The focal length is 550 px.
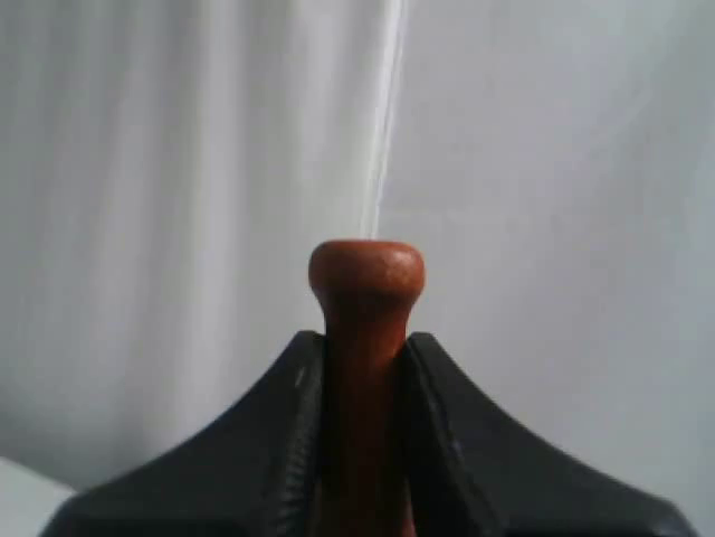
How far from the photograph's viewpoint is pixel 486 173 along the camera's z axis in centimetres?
59.2

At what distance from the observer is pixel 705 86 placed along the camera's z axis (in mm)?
516

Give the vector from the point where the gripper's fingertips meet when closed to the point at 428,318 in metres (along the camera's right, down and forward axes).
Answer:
(0.080, 0.048, 0.500)

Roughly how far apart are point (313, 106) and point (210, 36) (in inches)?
6.86

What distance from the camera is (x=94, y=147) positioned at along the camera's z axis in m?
0.782

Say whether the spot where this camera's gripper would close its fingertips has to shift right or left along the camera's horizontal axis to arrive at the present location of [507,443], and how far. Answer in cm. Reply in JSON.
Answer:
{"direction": "right", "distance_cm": 1.8}

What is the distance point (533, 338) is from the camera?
58.1cm

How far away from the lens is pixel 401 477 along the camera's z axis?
6.3 centimetres

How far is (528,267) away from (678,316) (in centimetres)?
14.3

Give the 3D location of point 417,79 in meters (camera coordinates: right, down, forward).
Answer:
(0.068, -0.184, 0.615)

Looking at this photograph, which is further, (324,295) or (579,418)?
(579,418)

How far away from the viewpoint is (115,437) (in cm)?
78.7

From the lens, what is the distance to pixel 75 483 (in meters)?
0.816

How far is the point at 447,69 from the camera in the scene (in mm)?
602

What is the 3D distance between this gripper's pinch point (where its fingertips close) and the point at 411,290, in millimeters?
29

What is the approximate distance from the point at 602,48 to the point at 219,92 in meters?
0.442

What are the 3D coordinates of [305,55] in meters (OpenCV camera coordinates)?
(-0.060, -0.224, 0.652)

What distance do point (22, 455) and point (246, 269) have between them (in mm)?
504

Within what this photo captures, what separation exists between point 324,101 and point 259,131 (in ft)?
0.305

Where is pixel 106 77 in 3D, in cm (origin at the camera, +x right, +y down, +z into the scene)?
(-34.6, -23.2, 77.0)

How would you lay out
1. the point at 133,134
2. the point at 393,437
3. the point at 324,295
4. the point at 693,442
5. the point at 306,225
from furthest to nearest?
the point at 133,134, the point at 306,225, the point at 693,442, the point at 324,295, the point at 393,437

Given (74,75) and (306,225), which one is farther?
(74,75)

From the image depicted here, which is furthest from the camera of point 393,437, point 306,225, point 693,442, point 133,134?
point 133,134

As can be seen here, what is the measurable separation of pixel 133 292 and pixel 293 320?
0.249m

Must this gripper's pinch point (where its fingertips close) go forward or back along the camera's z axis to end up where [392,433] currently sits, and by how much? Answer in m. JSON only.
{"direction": "back", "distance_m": 0.044}

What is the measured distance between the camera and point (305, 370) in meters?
0.097

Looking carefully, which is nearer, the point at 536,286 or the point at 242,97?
the point at 536,286
